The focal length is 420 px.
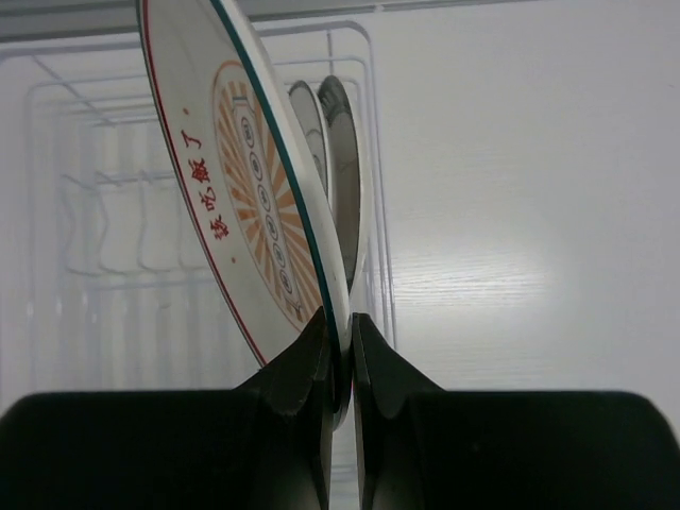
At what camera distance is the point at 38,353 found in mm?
419

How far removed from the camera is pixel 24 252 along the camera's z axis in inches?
16.77

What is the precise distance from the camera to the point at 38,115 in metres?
0.436

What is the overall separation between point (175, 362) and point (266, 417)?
41.8 centimetres

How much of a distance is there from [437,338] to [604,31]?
366 mm

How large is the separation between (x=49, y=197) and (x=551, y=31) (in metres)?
0.553

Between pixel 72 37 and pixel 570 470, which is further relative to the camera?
pixel 72 37

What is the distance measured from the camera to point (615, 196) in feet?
1.383

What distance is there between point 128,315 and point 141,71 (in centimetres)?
25.6

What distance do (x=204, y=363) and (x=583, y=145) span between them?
1.460 ft

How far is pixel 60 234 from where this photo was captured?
1.401 ft

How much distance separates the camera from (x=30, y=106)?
0.436 metres

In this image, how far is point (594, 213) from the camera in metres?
0.421

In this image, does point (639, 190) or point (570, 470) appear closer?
point (570, 470)

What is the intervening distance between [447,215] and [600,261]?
16.1 centimetres

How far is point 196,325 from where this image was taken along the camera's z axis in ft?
1.374

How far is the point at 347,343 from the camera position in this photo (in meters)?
0.117

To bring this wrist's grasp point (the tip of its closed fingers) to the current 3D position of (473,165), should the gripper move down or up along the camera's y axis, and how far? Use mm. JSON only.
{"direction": "up", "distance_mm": 118}

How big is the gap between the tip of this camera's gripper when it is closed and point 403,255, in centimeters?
27.9

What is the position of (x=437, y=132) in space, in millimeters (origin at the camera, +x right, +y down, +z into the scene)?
(92, -131, 429)

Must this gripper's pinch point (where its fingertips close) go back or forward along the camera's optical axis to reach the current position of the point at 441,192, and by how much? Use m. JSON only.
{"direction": "forward", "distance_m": 0.275}

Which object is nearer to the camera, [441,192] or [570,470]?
[570,470]

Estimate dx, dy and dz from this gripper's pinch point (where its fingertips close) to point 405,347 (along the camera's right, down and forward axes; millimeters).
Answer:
(60, 65, 265)

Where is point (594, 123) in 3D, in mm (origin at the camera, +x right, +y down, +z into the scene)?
(255, -141, 427)

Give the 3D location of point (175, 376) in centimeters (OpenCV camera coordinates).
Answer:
(-17.2, 11.7, 41.6)
